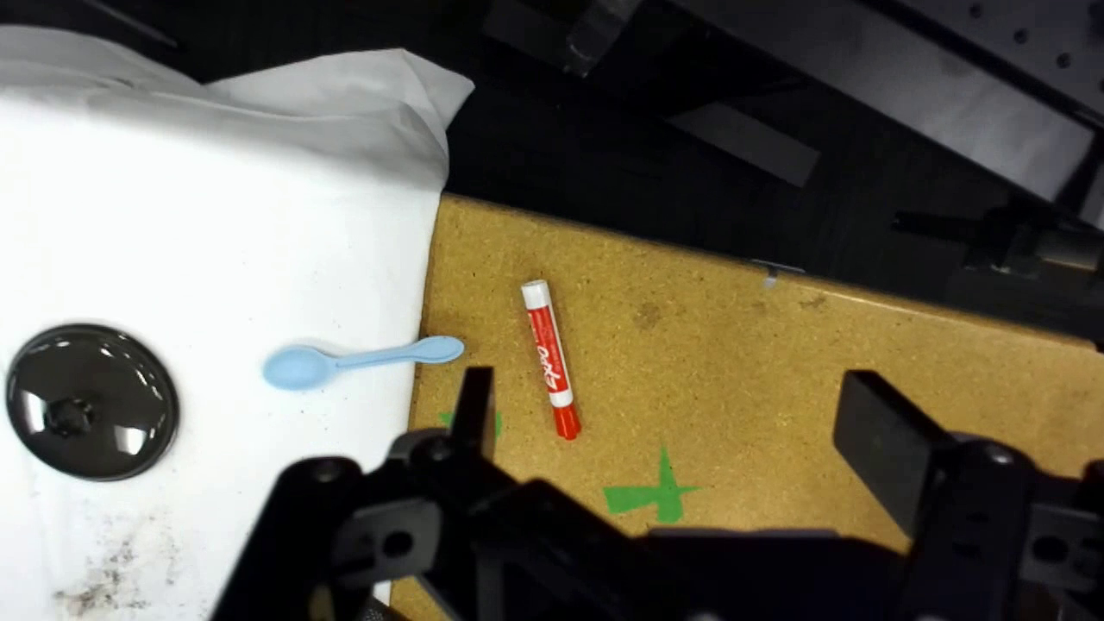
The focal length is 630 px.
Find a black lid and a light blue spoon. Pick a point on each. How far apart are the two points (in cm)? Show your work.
Black lid: at (91, 401), depth ≈ 43.9 cm
Light blue spoon: at (361, 359), depth ≈ 45.0 cm
Gap across the image ≈ 18.6 cm
Depth gap = 45.0 - 43.9 = 1.1 cm
Distance = √(gap across the image² + depth gap²) = √(18.6² + 1.1²) = 18.6 cm
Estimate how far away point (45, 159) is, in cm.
41.5
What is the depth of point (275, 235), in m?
0.430
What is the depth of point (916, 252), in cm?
115.3
